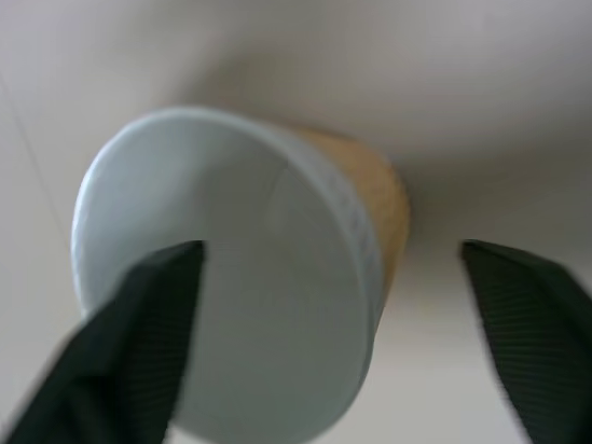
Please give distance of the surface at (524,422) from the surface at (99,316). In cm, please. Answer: Looks like 7.8 cm.
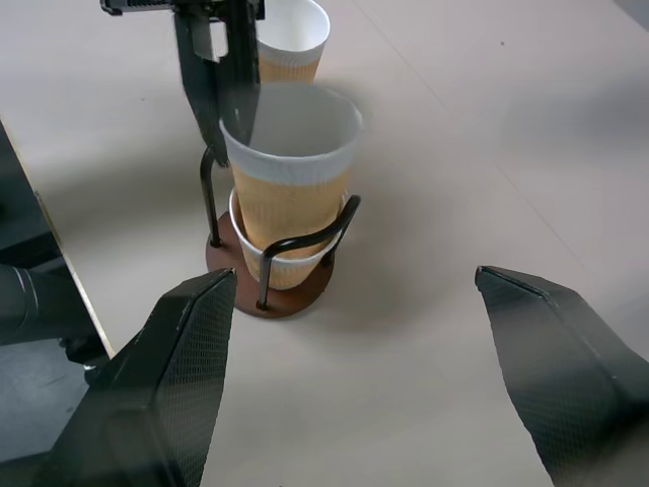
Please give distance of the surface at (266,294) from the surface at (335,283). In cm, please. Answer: Looks like 7.6 cm.
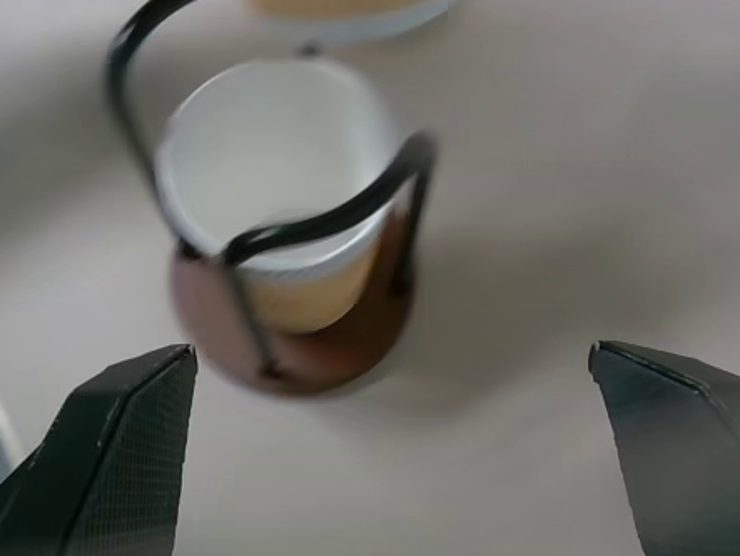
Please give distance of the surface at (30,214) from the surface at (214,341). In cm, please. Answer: Looks like 10.8 cm.
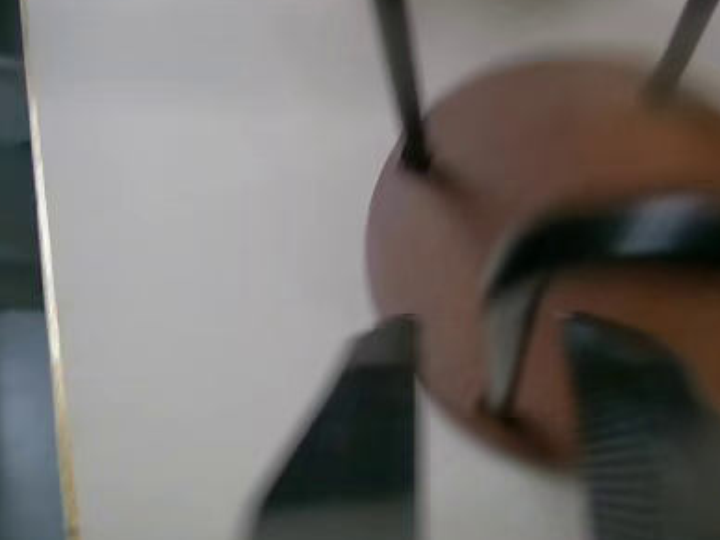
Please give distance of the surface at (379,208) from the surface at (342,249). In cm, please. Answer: Looks like 1.4 cm.
